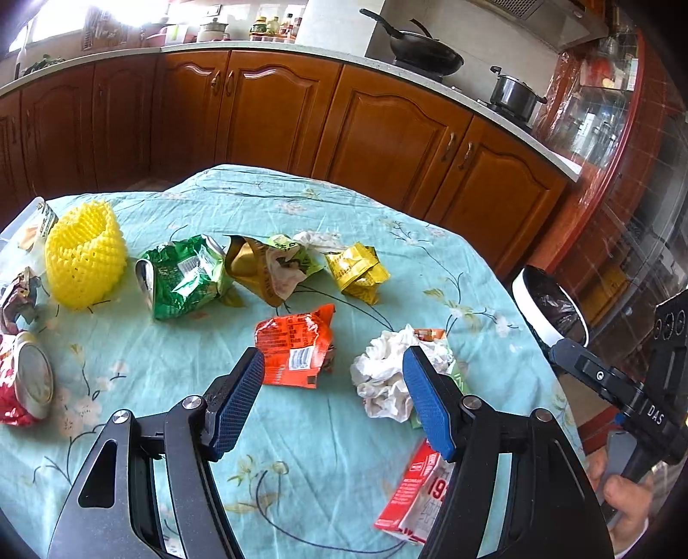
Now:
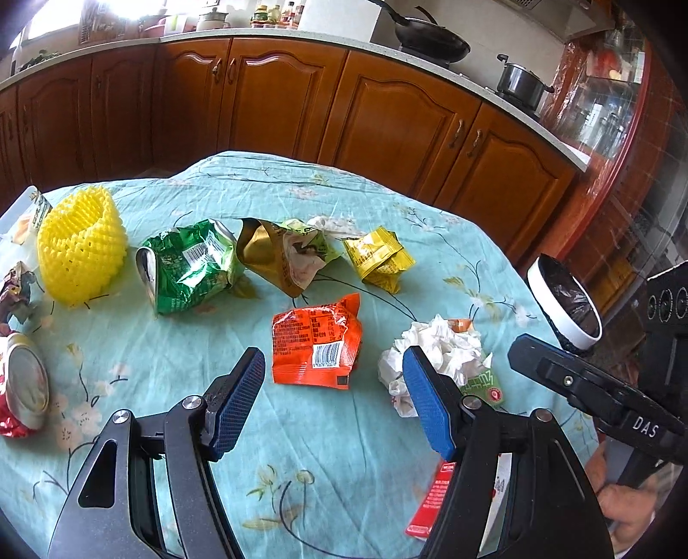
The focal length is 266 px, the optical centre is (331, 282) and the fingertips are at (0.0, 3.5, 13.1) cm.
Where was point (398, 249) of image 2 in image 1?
[374, 263]
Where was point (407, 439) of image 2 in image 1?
[378, 438]
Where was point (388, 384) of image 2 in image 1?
[357, 386]
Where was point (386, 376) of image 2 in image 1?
[355, 379]
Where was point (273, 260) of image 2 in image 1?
[256, 274]
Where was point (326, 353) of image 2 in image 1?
[300, 356]
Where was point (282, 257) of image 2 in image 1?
[264, 271]
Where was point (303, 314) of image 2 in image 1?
[282, 321]
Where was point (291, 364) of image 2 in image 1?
[271, 366]
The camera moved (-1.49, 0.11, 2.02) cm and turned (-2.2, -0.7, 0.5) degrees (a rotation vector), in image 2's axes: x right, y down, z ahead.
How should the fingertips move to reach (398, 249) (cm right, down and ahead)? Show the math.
Match in image 1: (374, 263)
Lens distortion: small
With the camera's turn undone = (374, 263) rotated by (2.2, 0.7, -0.5) degrees = (377, 252)
Shift in x = 377 − 398 = -21 px
Pixels from centre = 377 − 331 = 46 px
Depth = (focal length × move right − pixels from centre × move ahead) ÷ shift = (266 × (-1.49) − 46 × 2.02) ÷ (-21) = (-396.34 − 92.92) ÷ (-21) = -489.26 ÷ (-21) = 23.3 cm
Right of the camera ≈ 6.0 cm
Down from the camera ≈ -3.0 cm
Offset = (right, down, depth) − fingertips = (6.0, -3.0, 23.3) − (0.0, 3.5, 13.1) = (6.0, -6.5, 10.2) cm
Between the fingers? no
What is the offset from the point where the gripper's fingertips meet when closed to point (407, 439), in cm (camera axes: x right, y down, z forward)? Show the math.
Match in image 1: (378, 438)
Lens distortion: too large to triangulate
Depth ≈ 15.7 cm
Right of the camera ≈ 5.4 cm
Down from the camera ≈ 10.9 cm
Offset = (right, down, depth) − fingertips = (5.4, 10.9, 15.7) − (0.0, 3.5, 13.1) = (5.4, 7.4, 2.6) cm
Between the fingers? no
